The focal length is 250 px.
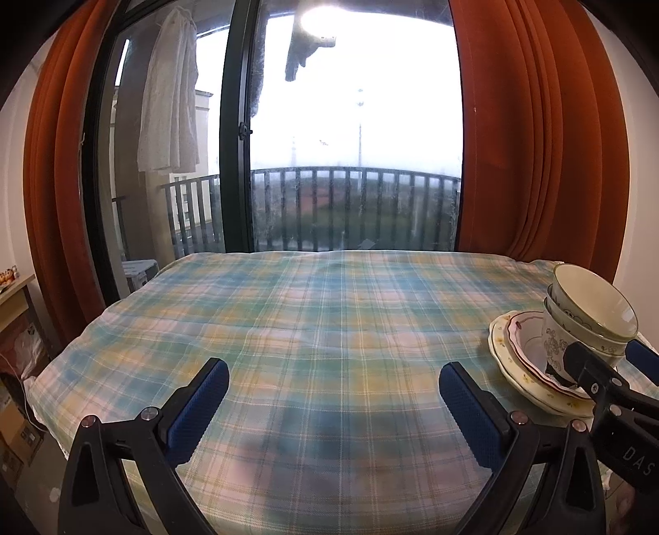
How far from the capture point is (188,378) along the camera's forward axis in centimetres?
23.9

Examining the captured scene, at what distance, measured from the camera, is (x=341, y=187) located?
2.449 ft

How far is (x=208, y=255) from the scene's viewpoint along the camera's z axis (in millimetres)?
620

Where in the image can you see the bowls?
(589, 313)

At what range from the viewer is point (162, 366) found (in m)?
0.249

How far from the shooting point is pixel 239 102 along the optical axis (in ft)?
1.905

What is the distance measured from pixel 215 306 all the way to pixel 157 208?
4.546 feet

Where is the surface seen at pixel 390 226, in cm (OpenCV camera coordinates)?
(18.8, -19.7, 79.0)

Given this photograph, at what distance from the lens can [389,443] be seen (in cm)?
18.1

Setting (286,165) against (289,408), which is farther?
(286,165)

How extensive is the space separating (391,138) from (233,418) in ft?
2.568

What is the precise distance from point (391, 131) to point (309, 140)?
254 mm

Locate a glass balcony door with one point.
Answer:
(354, 165)

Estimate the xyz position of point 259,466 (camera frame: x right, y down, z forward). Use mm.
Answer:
(-58, 142, 159)

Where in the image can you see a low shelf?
(12, 288)

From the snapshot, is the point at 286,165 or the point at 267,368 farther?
the point at 286,165

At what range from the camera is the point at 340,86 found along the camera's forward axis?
1.931 ft

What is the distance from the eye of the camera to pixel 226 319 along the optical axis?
354 mm

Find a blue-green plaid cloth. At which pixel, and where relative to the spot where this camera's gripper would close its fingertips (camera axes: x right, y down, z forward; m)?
[321, 321], offset (-0.014, 0.014, 0.225)

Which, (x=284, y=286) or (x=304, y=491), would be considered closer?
(x=304, y=491)

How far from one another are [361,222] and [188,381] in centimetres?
68.6
